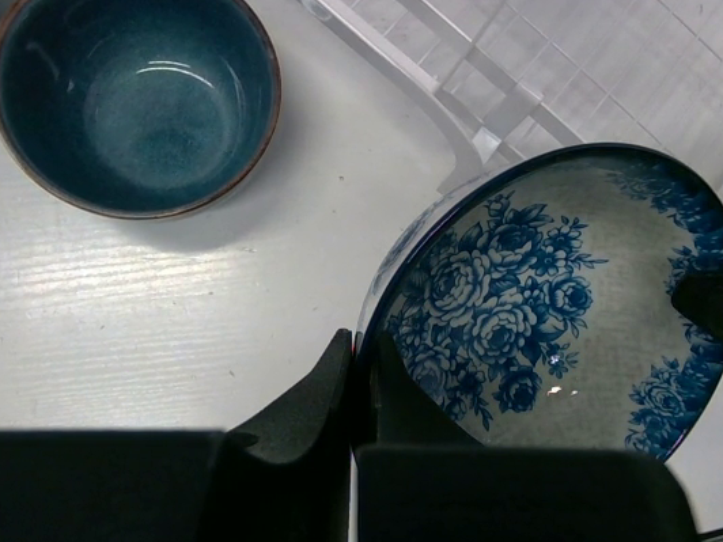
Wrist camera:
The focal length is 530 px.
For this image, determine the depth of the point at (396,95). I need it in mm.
I'd estimate 366 mm.
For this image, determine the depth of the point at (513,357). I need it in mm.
I'd estimate 186 mm.
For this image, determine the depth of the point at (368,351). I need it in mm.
I'd estimate 124 mm.
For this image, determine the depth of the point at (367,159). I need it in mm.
I'd estimate 358 mm.
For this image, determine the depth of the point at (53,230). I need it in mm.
I'd estimate 322 mm.
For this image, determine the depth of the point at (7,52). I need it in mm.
I'd estimate 270 mm.
